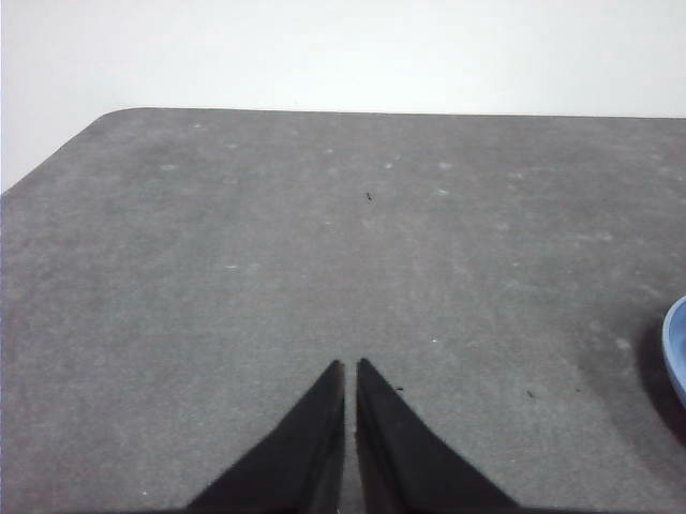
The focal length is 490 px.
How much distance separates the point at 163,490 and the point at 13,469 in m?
0.072

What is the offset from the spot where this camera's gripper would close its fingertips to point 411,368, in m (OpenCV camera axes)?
(0.034, 0.036, 0.162)

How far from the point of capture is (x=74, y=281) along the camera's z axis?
0.349 metres

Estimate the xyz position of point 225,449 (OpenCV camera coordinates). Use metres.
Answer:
(-0.061, 0.093, 0.236)

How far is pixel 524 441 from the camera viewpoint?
245 millimetres

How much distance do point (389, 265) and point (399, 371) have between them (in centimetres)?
11.1

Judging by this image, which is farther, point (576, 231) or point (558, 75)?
point (558, 75)

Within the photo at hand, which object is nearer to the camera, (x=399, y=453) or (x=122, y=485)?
(x=399, y=453)

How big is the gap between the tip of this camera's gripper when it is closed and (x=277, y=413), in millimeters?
147

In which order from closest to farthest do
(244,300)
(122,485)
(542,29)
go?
(122,485), (244,300), (542,29)

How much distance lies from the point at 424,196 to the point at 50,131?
0.561 m

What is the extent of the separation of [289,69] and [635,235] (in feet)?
1.574

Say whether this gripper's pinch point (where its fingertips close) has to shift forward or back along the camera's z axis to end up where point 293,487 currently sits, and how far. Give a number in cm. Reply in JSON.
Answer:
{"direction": "back", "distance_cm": 5.2}

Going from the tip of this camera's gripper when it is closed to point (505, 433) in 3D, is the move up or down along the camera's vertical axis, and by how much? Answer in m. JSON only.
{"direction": "down", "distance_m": 0.060}

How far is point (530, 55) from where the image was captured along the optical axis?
67.8 cm

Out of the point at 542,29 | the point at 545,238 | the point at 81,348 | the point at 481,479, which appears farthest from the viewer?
the point at 542,29

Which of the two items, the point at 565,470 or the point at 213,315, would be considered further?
the point at 213,315

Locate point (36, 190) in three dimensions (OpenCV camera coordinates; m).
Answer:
(-0.302, -0.065, 0.471)

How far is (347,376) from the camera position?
0.279 meters

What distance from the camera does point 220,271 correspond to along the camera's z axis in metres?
0.363

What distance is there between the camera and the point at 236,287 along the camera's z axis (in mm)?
346

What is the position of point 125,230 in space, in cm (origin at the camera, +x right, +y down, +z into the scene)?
(-18.9, -2.2, 41.0)

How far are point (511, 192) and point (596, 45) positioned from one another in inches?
13.21

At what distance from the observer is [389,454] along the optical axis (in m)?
0.079

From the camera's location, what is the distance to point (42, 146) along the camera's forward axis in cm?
70.9

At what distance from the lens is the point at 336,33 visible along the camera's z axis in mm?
654

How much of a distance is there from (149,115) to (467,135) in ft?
1.422
